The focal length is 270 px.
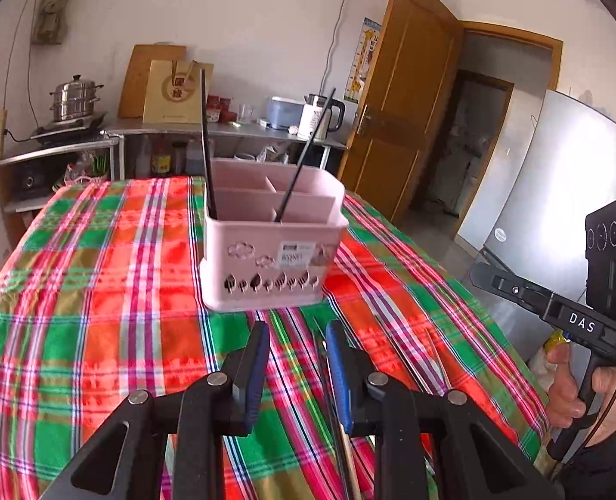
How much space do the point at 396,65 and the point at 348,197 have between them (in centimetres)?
109.9

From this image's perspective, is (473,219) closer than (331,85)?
No

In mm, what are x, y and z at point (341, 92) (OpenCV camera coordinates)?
(234, -1088, 1583)

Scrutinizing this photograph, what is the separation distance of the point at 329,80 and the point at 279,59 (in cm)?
37.6

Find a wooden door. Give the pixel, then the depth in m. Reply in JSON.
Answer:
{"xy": [405, 100], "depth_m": 1.346}

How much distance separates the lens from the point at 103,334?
0.194 metres

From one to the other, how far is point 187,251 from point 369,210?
0.458 metres

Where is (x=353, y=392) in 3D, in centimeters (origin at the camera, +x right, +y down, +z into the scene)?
(1.4, 4.3, 7.1)

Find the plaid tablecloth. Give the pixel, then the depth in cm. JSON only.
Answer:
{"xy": [88, 303], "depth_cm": 21.3}

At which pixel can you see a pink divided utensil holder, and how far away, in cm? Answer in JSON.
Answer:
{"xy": [267, 233], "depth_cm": 24.3}

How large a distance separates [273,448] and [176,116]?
1.332 m

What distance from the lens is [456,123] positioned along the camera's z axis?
2864 mm

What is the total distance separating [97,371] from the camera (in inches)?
6.39

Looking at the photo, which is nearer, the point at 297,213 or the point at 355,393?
the point at 355,393

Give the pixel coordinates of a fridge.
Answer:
(561, 200)

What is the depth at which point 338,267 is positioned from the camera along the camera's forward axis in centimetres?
40.1

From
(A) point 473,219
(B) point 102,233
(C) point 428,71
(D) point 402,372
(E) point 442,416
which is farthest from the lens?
(A) point 473,219

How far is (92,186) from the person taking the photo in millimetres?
416

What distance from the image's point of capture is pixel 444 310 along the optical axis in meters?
0.375

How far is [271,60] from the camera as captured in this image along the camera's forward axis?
4.195 feet

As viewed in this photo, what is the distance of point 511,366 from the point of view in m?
0.291
